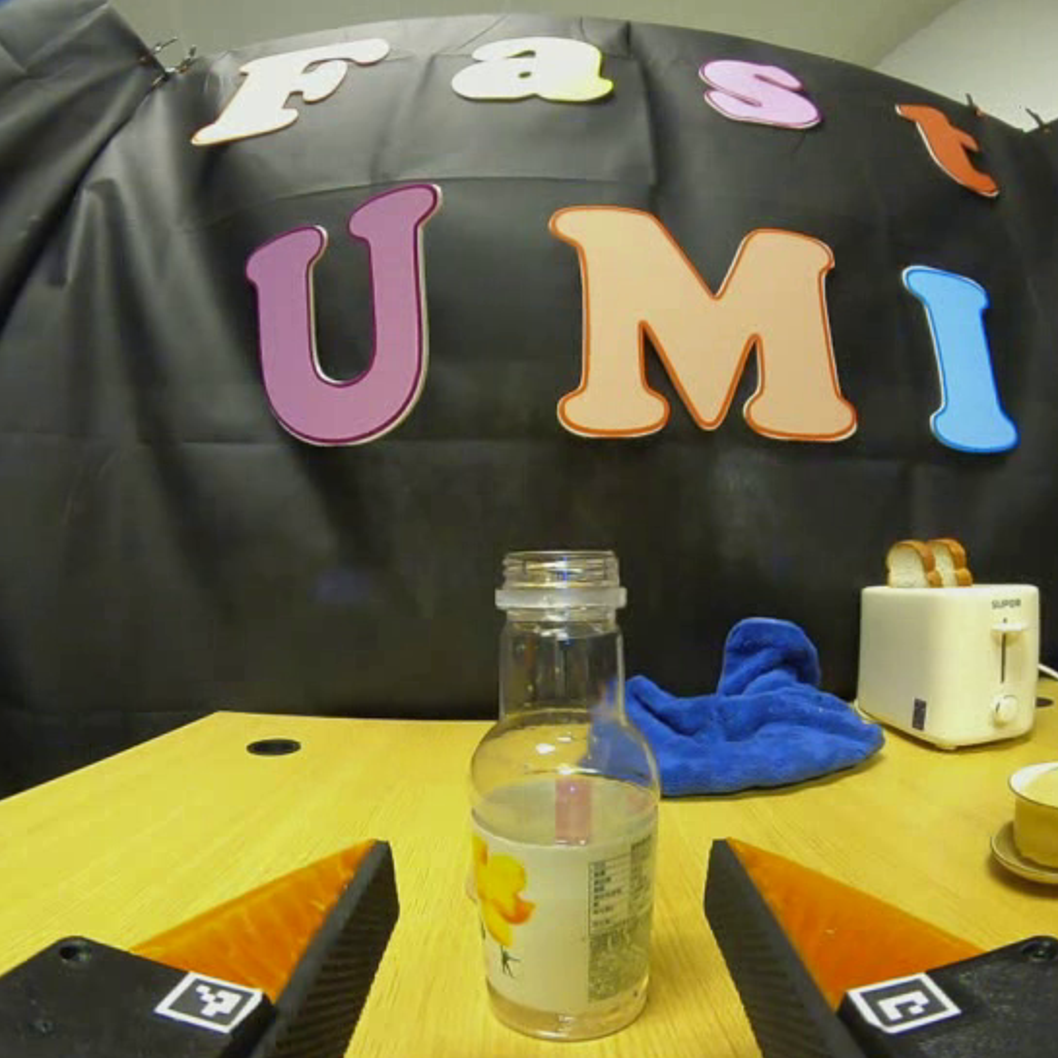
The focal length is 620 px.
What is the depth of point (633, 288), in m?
0.60
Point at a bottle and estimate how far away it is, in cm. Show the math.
Location: (560, 763)
Edge pixels: (470, 795), (657, 795)
Apparent size = 657 − 470 = 187 px
True size ≈ 5.2 cm
Depth = focal length × true size / apparent size = 620 × 5.2 / 187 = 17.2 cm
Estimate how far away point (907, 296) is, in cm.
61.8
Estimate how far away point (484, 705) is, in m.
0.64
